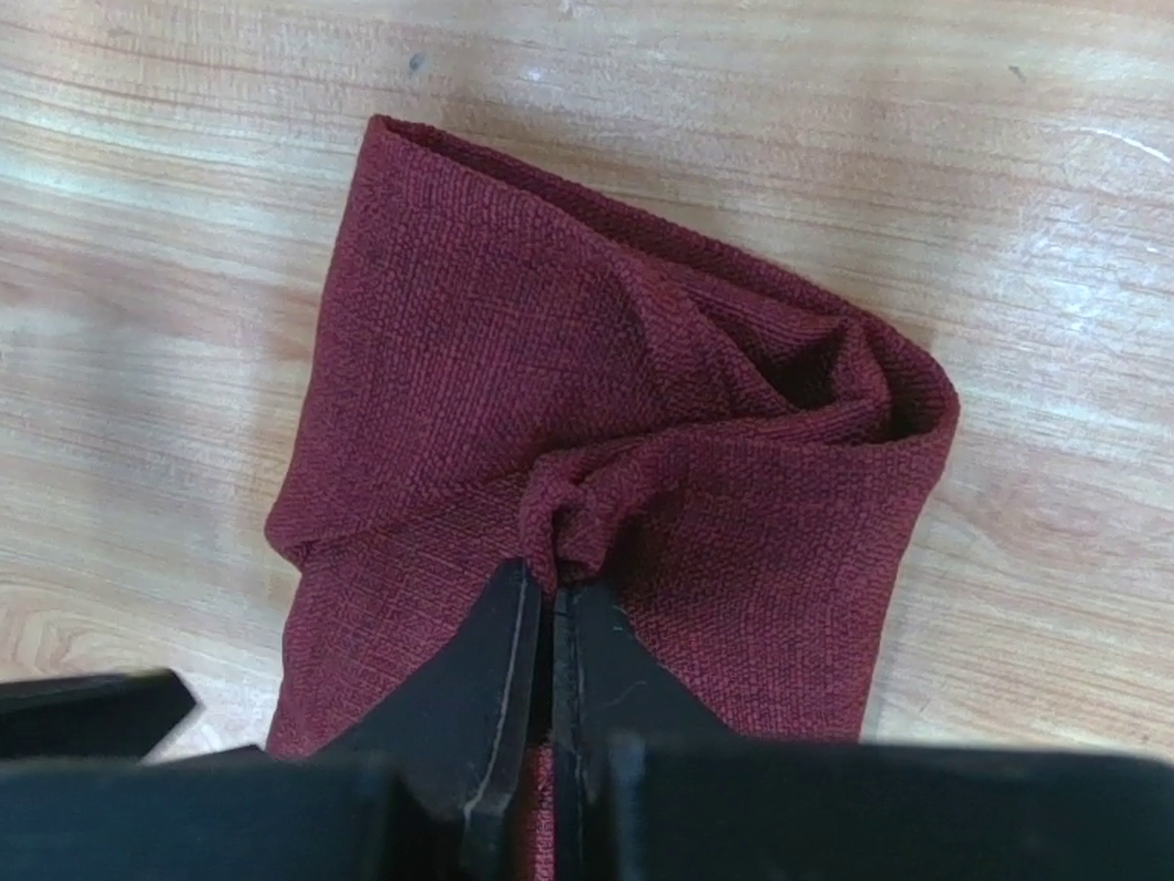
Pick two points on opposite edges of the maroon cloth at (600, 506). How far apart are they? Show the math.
Physical size ≈ 9.6 cm
Edge pixels: (300, 427), (892, 584)
Size in pixels = √((892 − 300)² + (584 − 427)²) = 612 px
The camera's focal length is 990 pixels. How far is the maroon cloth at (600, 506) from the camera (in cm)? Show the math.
Depth = focal length × physical size ÷ size in pixels = 990 × 9.6 ÷ 612 = 15.5 cm
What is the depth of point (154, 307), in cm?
18.2
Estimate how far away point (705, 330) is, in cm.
14.0
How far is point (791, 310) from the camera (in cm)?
14.3
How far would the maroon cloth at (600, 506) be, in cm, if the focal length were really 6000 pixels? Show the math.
Depth = focal length × physical size ÷ size in pixels = 6000 × 9.6 ÷ 612 = 94.1 cm
